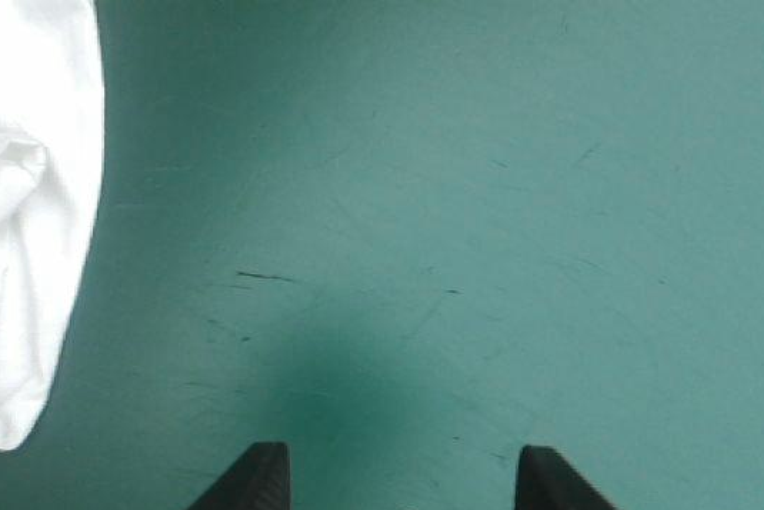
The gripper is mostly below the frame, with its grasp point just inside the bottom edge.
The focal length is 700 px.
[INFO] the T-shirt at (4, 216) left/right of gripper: left
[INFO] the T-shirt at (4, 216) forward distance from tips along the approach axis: 5.4in
